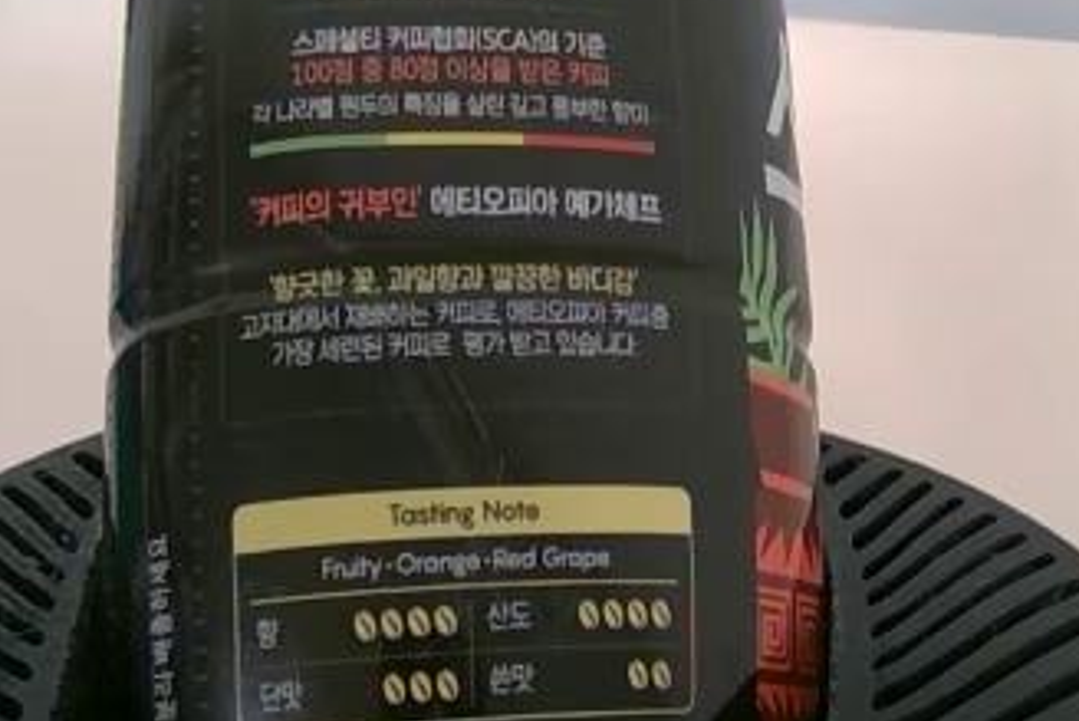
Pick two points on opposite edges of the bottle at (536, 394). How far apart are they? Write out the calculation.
True span: about 5.2 cm
Opposite edges: (111, 399), (812, 392)
Apparent span = sqrt((812 - 111)^2 + (399 - 392)^2) = 701 px
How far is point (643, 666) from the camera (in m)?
0.088
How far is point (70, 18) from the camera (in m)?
0.378
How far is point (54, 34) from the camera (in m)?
0.375
